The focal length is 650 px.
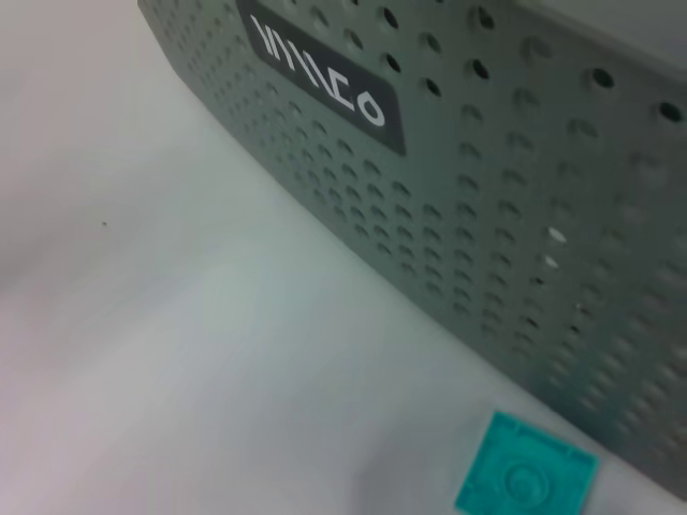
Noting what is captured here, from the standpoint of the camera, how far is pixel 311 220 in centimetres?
25.3

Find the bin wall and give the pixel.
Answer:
(483,205)

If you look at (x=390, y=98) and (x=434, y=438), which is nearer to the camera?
(x=390, y=98)

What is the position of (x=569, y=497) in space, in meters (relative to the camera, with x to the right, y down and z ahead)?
(0.062, 0.067, 0.185)

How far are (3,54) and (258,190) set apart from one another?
16.8 cm

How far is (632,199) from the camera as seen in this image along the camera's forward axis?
3.93 inches

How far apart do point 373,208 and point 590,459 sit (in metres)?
0.095

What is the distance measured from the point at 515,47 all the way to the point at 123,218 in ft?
0.687

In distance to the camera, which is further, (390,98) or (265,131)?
(265,131)

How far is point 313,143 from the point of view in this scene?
0.603ft

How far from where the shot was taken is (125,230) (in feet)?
0.868

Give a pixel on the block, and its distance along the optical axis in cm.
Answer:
[526, 479], 19.1 cm

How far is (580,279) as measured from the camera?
12.8 centimetres

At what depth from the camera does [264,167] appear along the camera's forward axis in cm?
25.7

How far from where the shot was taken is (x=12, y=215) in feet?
0.909

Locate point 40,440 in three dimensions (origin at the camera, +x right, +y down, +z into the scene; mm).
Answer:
(-107, 62, 227)

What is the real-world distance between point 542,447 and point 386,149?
10.6 centimetres

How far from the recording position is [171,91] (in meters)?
0.298
